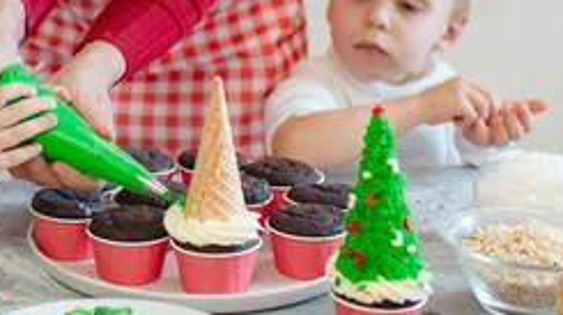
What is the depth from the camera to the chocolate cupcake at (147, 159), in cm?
127.5
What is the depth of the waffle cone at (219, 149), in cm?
110.8
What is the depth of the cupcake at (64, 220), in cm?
114.8
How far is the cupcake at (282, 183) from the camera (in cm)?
126.2
